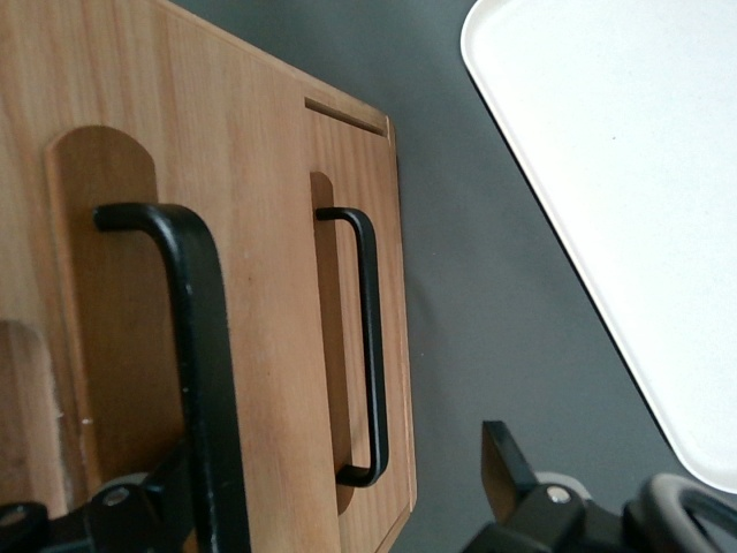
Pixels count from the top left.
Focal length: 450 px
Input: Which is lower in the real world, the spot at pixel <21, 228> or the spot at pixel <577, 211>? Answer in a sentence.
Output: It's the spot at pixel <577, 211>.
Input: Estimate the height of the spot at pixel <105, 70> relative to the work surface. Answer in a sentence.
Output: It's 257 mm up.
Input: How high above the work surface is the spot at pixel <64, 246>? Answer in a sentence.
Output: It's 280 mm up.
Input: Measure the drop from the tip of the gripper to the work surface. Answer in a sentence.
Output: I'd estimate 226 mm.
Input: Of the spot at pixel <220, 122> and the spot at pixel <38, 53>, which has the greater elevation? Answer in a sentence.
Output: The spot at pixel <38, 53> is higher.
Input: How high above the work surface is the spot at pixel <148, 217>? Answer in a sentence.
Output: Its height is 270 mm.
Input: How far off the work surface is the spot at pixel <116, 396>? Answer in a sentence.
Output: It's 273 mm up.
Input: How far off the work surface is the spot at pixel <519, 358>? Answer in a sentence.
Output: Its height is 0 mm.
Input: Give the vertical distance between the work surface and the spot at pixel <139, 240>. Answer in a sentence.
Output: Its height is 256 mm.
